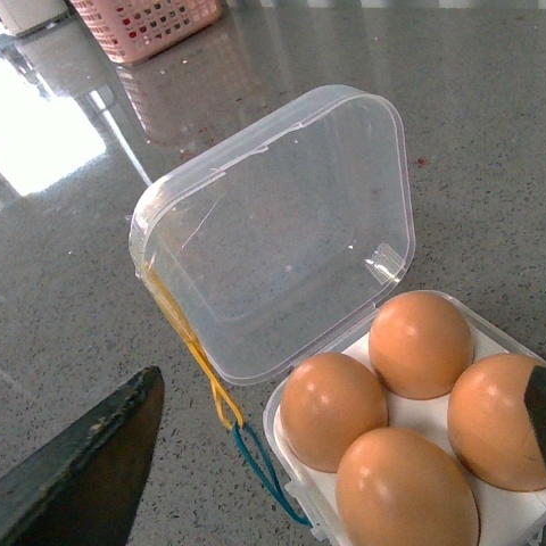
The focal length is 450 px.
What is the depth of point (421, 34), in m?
0.572
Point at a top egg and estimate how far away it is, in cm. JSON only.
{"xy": [420, 336], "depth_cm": 17.4}
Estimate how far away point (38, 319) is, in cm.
36.1
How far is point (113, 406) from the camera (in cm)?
8.3
